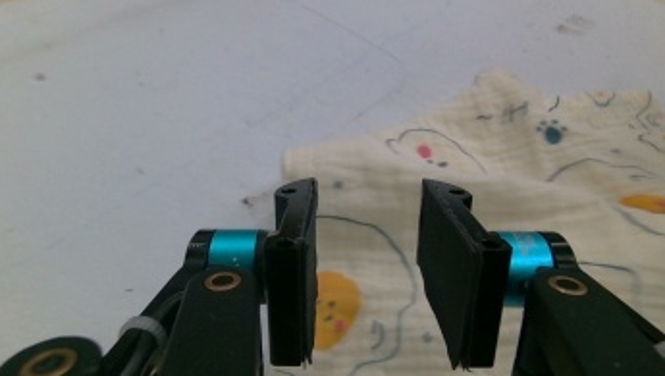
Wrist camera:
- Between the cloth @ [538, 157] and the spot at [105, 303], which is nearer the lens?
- Measured from the camera, the closer of the spot at [105, 303] and the cloth @ [538, 157] is the spot at [105, 303].
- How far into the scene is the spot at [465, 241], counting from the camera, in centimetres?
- The spot at [465, 241] has a depth from the camera of 7.9 centimetres.
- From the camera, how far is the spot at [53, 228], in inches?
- From where the picture was taken, the spot at [53, 228] is about 7.2 inches away.
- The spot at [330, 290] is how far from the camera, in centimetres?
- From the viewpoint of this photo, the spot at [330, 290] is 18.2 centimetres away.
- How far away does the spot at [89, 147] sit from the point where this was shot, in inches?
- Looking through the camera, the spot at [89, 147] is about 8.5 inches away.
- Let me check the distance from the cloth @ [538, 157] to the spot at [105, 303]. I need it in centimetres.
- The direct distance between the cloth @ [538, 157] and the spot at [105, 303] works out to 23.7 centimetres.
